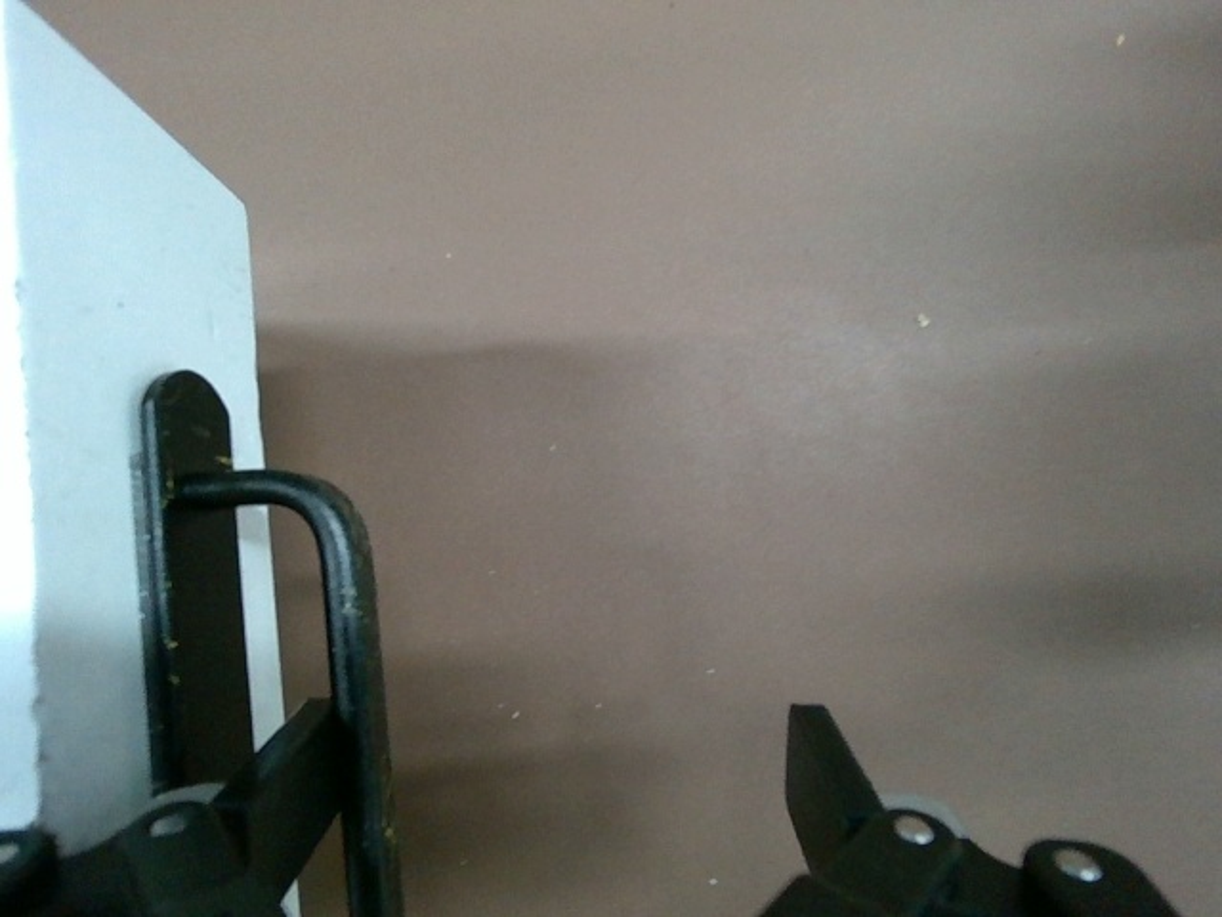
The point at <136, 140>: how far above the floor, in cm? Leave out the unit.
14.3
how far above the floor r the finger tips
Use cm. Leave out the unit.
12.8
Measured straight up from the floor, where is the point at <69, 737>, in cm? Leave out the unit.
17.1
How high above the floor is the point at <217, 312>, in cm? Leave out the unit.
12.1
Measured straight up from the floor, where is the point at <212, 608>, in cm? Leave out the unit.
14.3
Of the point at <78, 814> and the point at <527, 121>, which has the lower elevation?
point at <527, 121>
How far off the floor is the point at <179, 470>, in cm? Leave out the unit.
14.6
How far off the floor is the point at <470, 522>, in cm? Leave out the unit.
0.0
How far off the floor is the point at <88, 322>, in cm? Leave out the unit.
15.9
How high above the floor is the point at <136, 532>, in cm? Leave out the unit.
15.3
